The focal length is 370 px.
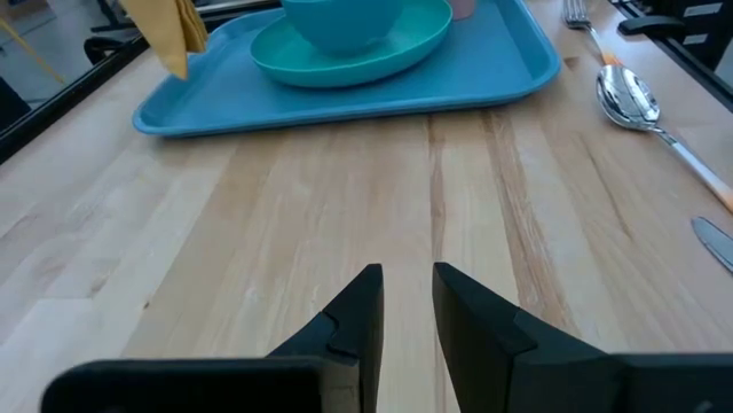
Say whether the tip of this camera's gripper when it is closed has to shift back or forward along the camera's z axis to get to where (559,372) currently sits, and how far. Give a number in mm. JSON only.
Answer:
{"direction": "back", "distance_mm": 63}

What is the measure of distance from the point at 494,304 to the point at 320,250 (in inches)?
7.57

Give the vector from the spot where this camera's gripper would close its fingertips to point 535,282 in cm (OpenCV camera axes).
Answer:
(8.6, 2.2, 10.6)

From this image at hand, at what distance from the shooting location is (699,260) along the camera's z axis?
0.679 ft

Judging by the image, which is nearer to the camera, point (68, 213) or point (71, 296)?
point (71, 296)

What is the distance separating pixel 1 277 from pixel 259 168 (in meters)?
0.219

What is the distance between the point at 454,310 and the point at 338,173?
24.3cm

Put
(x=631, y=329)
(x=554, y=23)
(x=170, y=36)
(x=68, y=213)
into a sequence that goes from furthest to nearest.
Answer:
(x=554, y=23) > (x=170, y=36) > (x=68, y=213) > (x=631, y=329)

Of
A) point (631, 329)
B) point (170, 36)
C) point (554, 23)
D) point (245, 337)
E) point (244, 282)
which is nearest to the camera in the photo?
point (631, 329)

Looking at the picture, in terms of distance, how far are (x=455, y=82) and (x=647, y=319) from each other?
0.912ft

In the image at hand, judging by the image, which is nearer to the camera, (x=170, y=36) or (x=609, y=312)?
(x=609, y=312)

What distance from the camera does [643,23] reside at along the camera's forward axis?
16.07 inches

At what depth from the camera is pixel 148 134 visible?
0.426m

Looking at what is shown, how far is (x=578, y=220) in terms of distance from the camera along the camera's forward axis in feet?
0.787

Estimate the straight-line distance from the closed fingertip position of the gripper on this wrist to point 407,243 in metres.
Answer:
0.142

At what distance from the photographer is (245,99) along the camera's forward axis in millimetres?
440

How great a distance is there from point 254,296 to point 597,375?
8.98 inches

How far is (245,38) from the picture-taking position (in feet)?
1.933

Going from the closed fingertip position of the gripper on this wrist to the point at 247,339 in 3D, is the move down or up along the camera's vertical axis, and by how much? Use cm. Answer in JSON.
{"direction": "down", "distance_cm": 5.7}

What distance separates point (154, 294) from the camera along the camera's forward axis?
0.842 ft

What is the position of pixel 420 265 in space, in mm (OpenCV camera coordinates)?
(33, 34, 236)

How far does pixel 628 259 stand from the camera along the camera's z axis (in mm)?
215

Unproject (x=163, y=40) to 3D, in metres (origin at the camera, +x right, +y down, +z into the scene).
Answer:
(-0.229, -0.189, 0.407)

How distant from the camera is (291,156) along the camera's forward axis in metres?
0.346

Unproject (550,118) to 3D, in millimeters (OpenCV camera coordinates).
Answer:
(157, -80, 320)

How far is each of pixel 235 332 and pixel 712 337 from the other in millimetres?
254

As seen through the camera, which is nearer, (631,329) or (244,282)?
(631,329)
